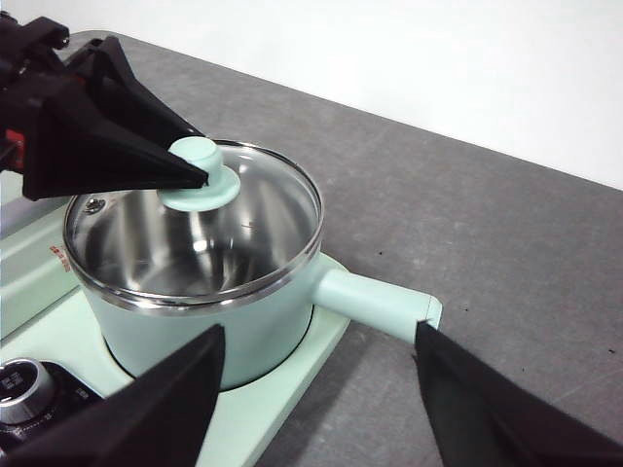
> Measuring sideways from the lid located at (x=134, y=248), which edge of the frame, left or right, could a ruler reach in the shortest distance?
left
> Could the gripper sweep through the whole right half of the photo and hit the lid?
no
